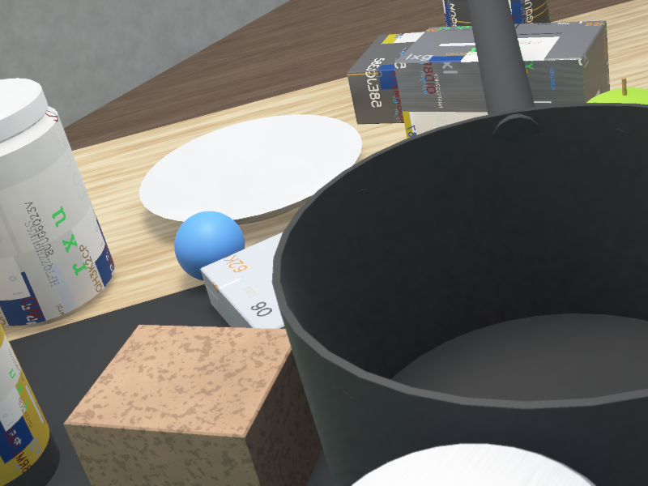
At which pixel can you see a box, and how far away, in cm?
(198, 411), 36.6 cm

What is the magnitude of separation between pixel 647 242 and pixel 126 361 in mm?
241

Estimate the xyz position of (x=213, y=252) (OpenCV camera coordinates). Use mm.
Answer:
(-65, 5, 544)

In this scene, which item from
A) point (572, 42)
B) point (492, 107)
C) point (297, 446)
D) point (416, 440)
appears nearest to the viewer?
point (416, 440)

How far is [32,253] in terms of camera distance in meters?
0.538

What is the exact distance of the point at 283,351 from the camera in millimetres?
388

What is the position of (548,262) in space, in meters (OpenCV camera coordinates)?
(0.109, 0.010, 0.451)

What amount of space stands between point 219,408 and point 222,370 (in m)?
0.024

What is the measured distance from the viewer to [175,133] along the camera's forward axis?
79.6 centimetres

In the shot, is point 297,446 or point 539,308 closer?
point 297,446

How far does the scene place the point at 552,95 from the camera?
1.900 ft

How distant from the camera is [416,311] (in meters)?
0.448

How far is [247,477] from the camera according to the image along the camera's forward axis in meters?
0.360

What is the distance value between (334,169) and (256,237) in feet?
0.256

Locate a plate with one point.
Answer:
(251, 168)

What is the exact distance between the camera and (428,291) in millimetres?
448

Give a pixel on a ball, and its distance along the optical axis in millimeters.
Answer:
(206, 240), 543 millimeters

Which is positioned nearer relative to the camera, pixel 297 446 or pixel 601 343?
pixel 297 446

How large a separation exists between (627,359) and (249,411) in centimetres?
18.1

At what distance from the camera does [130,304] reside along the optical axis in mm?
568
